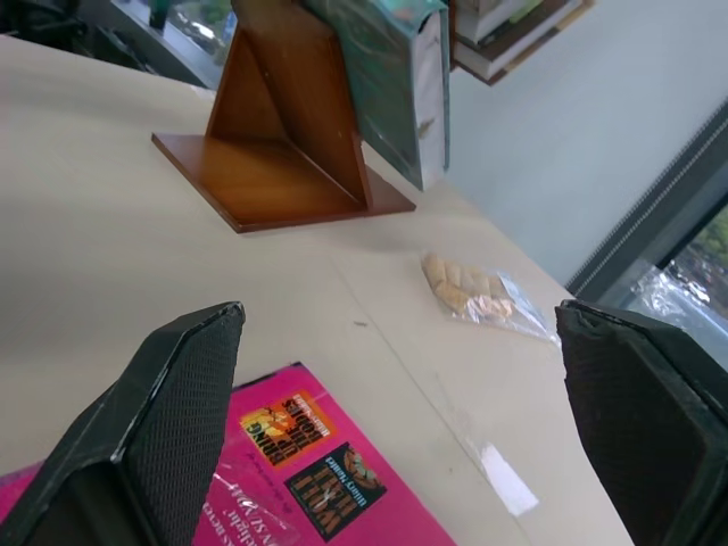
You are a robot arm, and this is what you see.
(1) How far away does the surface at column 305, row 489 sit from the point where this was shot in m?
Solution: 0.196
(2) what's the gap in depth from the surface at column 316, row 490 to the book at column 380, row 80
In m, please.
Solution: 0.129
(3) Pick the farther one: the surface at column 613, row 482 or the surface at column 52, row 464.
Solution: surface at column 613, row 482
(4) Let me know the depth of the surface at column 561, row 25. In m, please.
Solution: 0.423
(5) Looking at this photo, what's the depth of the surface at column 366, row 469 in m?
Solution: 0.216
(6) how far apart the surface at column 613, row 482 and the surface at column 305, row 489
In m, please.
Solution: 0.148
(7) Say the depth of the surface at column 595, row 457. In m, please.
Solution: 0.084
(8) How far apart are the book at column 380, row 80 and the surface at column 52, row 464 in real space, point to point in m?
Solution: 0.321
